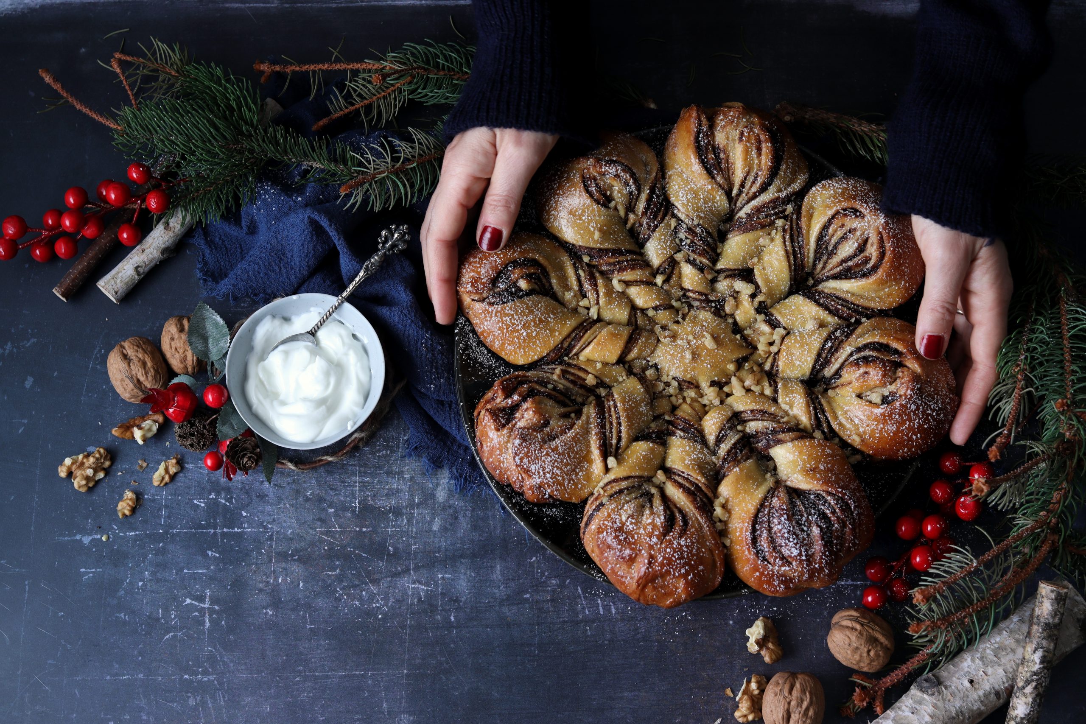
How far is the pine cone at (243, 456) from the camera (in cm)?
99.2
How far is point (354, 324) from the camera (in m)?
0.99
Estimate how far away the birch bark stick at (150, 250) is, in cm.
103.3
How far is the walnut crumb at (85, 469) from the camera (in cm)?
102.5
